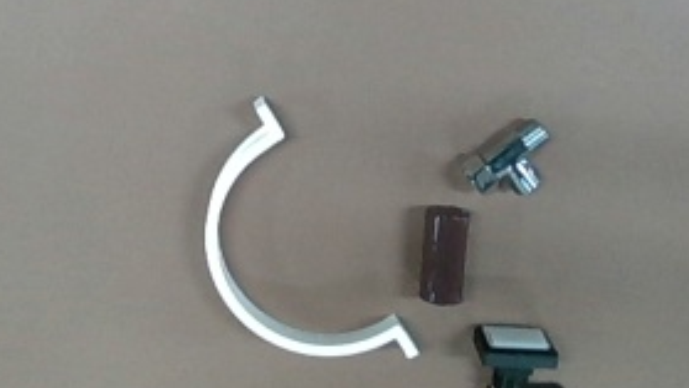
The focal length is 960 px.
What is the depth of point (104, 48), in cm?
62.7
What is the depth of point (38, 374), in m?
0.648
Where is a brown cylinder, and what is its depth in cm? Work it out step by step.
Location: (445, 226)
Edges: (439, 303), (448, 207)
Apparent size = √((448 − 439)² + (303 − 207)²) = 96 px
Physical size ≈ 6.4 cm
Depth = focal length × physical size / apparent size = 960 × 6.4 / 96 = 64.0 cm
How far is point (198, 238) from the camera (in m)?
0.643
